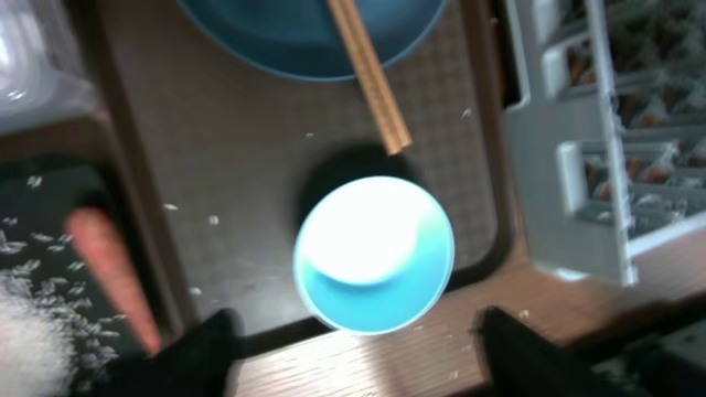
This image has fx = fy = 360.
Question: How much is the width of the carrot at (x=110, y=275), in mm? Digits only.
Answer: 26

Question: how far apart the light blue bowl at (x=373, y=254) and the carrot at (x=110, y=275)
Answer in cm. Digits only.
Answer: 19.6

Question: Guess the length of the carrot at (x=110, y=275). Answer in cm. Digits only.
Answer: 10.9

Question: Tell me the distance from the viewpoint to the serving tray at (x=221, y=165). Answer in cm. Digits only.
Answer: 27.5

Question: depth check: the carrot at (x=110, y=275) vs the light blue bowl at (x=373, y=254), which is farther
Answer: light blue bowl

